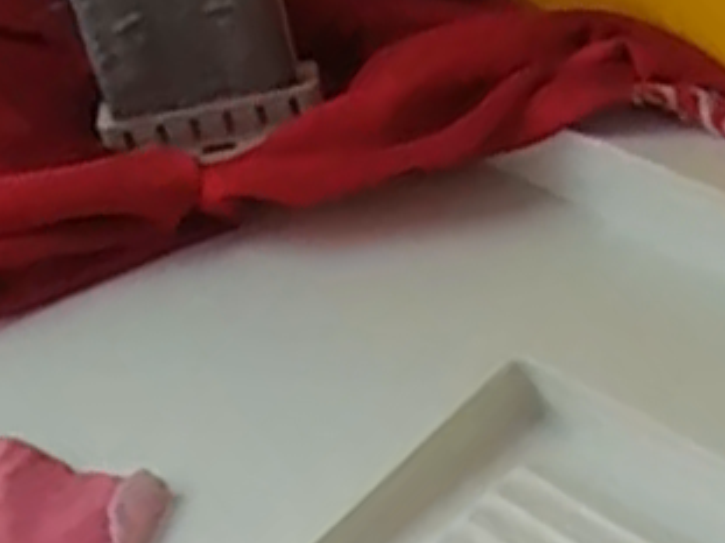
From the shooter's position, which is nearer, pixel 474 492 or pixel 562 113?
pixel 474 492

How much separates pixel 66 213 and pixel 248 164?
10.4 centimetres

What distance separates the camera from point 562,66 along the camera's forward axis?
75.8cm

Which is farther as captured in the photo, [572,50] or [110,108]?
[110,108]

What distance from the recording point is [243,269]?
0.788 metres

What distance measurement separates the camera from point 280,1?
824 millimetres

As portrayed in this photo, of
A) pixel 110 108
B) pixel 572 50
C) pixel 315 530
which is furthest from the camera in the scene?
pixel 110 108

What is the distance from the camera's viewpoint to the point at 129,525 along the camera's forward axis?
664 millimetres

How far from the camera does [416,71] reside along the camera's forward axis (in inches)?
30.97

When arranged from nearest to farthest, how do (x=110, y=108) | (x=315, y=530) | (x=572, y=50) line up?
(x=315, y=530) < (x=572, y=50) < (x=110, y=108)

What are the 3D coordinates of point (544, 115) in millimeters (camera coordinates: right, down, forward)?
(99, -85, 768)

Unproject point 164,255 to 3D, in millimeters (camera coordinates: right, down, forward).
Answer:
(-112, -9, 806)

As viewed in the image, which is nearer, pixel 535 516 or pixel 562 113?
pixel 535 516

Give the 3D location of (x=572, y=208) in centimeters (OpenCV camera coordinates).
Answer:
(11.4, -3.4, 76.7)

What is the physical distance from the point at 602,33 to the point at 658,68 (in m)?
0.036

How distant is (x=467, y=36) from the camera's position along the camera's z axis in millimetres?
784

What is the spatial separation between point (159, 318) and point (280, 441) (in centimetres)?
12.2

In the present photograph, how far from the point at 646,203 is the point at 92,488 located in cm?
33.1

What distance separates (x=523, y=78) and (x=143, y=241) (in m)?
0.230

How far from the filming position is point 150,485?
26.90 inches

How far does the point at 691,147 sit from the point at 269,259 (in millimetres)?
238

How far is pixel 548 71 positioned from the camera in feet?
2.500

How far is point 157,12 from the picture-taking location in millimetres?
821
